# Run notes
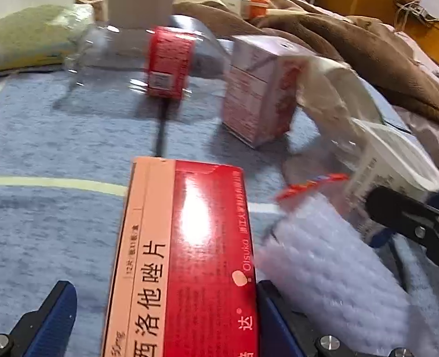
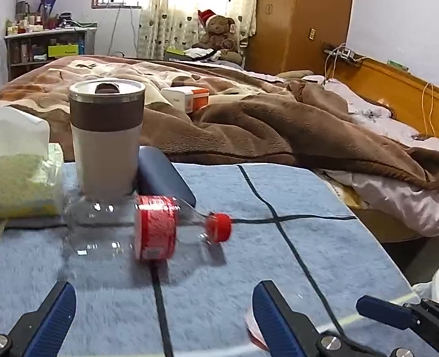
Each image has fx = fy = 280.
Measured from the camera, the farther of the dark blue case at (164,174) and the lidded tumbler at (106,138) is the dark blue case.
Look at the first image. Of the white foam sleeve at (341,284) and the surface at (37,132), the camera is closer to the white foam sleeve at (341,284).
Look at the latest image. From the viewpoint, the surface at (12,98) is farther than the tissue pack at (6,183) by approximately 377 millimeters.
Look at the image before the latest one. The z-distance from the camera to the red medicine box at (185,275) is 105 millimeters.
